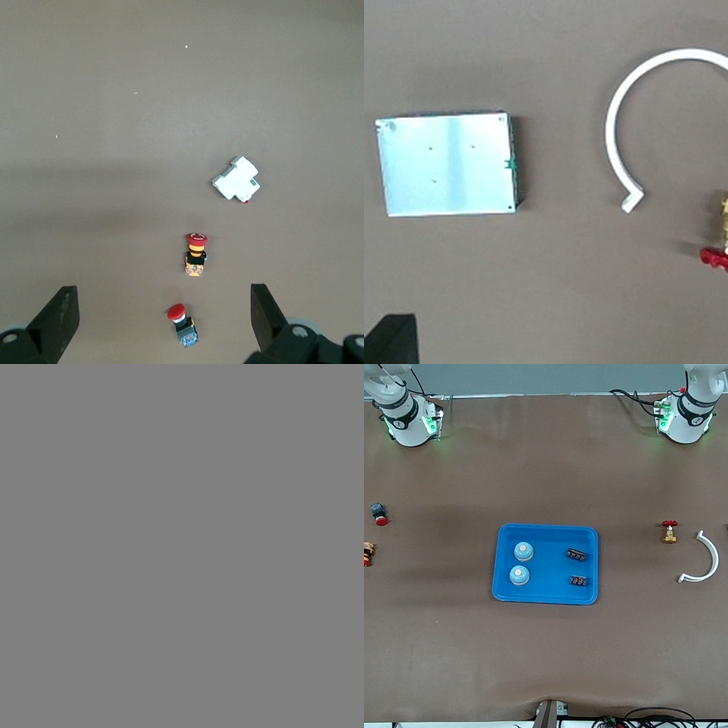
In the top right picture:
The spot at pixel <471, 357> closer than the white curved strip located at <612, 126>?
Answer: No.
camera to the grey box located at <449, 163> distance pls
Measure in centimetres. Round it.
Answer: Approx. 62 cm.
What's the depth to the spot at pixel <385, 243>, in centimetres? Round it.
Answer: Approx. 70 cm.
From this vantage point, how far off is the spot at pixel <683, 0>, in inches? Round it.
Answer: Approx. 23 in.
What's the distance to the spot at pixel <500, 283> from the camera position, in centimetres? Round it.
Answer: Approx. 69 cm.
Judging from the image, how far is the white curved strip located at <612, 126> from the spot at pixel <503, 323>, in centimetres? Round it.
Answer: Approx. 25 cm.
